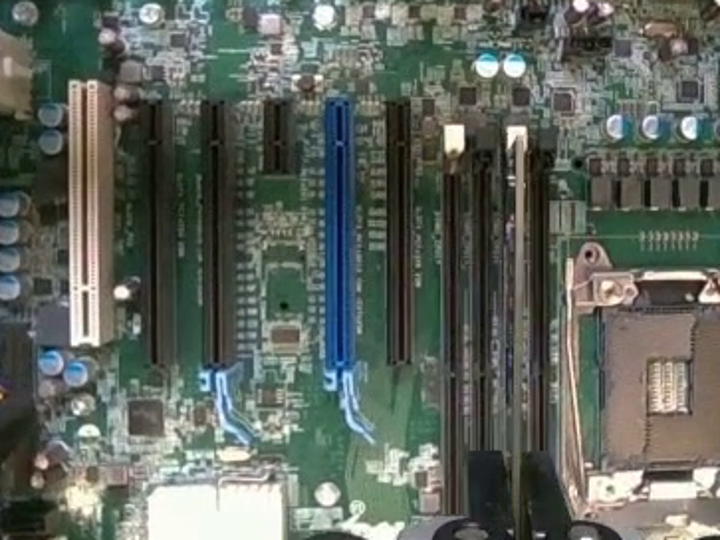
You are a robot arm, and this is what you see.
Input: what is distance of point (352, 463) to the camera
Measure in m. No need to be exact.
Output: 0.28 m
Input: Find the real distance, not the image one, between point (199, 366) and the CPU socket at (659, 388). Measure in m. No need to be exact.
Output: 0.16 m
Input: So how far away from us is the CPU socket at (659, 388) in this picture in m? No need to be exact.
Output: 0.27 m
Input: If I'm looking through this camera, how far away is point (64, 344) in m? No need to be exact.
Output: 0.27 m
Input: What's the range from the camera to point (272, 177) in m? No need to be exact.
Output: 0.27 m
Input: Judge whether point (697, 274) lies more than 0.4 m away from the camera. True or false?
Output: false
